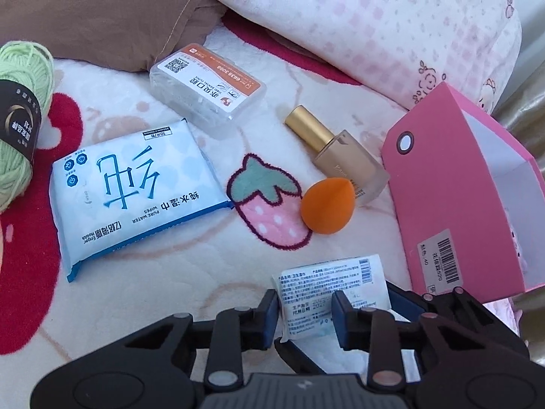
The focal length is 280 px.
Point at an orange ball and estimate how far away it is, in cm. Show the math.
Location: (328, 204)
Endpoints: (327, 178), (327, 234)
Size in the image = 234 - 178 = 56 px
Physical size ≈ 4.3 cm
Distance from the camera = focal length × physical size / size in the image = 280 × 4.3 / 56 = 21.5 cm
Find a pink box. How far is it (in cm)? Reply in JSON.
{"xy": [480, 228], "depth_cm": 18.6}
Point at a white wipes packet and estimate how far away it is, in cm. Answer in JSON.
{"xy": [115, 192], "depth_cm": 14.7}
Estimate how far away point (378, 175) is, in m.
0.253
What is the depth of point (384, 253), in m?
0.252
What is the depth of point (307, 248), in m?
0.216
